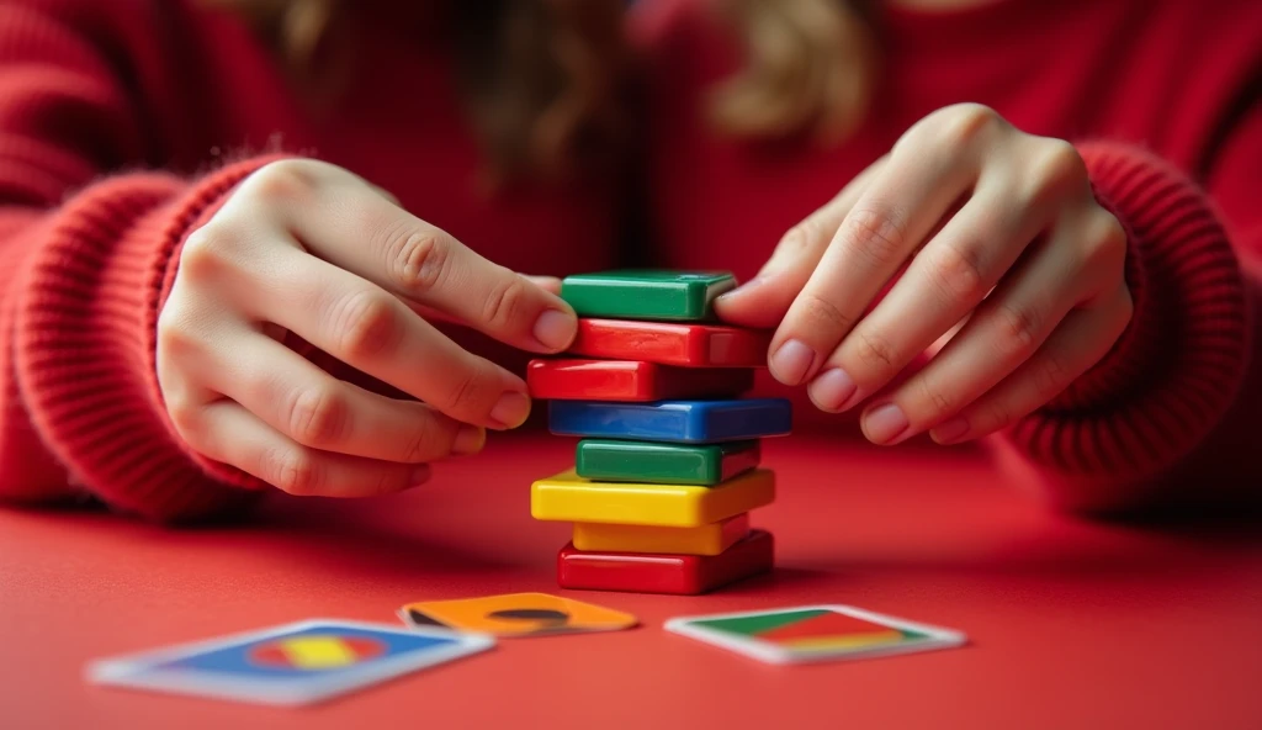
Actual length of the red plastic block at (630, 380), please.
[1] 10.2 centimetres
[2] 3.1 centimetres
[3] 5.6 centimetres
3
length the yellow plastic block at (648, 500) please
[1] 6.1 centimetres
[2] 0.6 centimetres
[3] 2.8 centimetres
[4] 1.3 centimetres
1
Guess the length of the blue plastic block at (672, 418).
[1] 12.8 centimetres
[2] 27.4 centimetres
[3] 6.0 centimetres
3
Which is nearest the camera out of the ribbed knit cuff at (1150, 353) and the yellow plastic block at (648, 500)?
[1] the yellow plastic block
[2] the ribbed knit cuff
1
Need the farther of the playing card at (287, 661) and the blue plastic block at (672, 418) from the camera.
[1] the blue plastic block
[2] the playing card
1
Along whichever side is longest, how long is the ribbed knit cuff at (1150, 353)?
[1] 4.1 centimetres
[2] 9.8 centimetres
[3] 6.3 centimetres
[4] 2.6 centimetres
2
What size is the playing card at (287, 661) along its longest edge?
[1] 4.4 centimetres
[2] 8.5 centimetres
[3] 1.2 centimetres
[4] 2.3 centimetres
2
